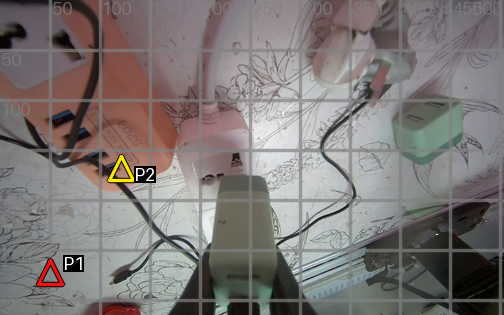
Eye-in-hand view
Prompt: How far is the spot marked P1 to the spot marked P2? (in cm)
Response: 17.1 centimetres.

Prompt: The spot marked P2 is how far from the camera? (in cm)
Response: 10.4 centimetres.

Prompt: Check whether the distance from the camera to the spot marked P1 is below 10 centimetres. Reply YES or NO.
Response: NO.

